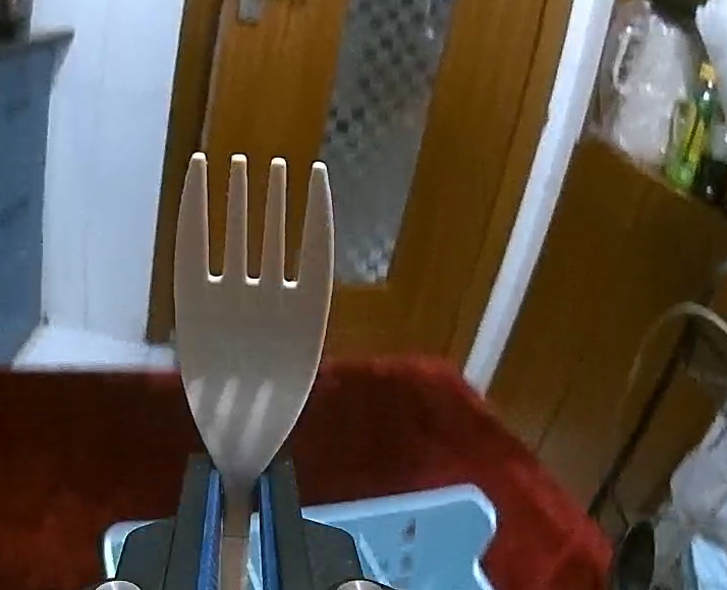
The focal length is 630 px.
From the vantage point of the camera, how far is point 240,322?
109mm

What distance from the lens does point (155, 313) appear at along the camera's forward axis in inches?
62.09

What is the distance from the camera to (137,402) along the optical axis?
0.48 meters

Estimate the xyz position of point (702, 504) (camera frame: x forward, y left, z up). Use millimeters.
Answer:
(600, -386, -222)

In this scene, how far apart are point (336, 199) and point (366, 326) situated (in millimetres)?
343

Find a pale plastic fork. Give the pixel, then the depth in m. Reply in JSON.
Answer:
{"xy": [255, 307], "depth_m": 0.110}

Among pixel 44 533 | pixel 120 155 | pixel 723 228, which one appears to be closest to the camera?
pixel 44 533

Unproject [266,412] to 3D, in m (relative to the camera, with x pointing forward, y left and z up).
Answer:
(0.110, 0.017, -0.021)

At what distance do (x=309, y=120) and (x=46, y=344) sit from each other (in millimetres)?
916

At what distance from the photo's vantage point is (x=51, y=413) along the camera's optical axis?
0.44 metres

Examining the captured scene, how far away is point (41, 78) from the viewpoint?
3.921ft

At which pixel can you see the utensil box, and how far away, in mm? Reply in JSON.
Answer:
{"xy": [423, 551], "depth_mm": 332}

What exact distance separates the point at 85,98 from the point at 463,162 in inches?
35.26

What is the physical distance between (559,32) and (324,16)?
0.61 meters

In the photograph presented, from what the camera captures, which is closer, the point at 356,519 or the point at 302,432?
the point at 356,519

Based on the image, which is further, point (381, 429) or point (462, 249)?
point (462, 249)

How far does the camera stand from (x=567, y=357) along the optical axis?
4.113 ft

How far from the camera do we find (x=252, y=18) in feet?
3.38

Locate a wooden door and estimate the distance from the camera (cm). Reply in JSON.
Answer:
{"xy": [392, 22], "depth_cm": 118.4}

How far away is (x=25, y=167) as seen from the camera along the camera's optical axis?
4.026ft
